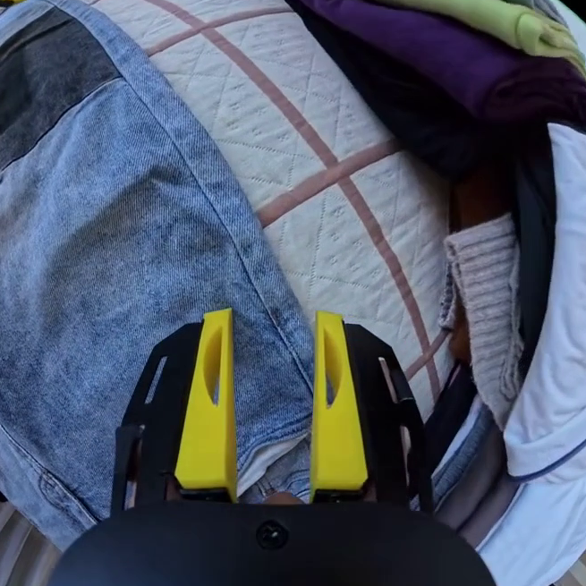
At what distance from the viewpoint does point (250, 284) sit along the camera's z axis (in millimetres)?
141

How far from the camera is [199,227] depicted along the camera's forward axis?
13.2cm

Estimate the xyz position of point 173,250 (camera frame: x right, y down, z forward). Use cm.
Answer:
(-6.5, -2.6, 12.9)

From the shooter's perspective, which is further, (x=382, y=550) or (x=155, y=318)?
(x=155, y=318)

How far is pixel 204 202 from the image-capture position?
0.132m

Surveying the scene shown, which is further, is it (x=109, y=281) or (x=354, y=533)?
(x=109, y=281)

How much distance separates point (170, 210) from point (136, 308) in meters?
0.057

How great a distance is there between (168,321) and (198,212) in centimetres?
6.3

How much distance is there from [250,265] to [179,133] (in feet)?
0.293

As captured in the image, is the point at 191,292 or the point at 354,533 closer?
the point at 354,533

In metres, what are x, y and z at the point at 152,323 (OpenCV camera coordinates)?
(-0.079, 0.014, 0.127)

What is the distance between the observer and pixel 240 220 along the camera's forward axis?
137 mm

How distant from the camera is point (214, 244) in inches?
5.32

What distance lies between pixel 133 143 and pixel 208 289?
9.9 centimetres

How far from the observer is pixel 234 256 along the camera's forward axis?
0.139m

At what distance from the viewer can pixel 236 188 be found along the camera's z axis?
0.136 m

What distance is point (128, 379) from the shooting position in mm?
122

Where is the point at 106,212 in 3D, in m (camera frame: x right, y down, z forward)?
(-0.101, -0.050, 0.115)

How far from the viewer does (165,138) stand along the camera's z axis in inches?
4.78

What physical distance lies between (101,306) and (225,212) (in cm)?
8.9

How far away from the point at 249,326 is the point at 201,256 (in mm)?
48
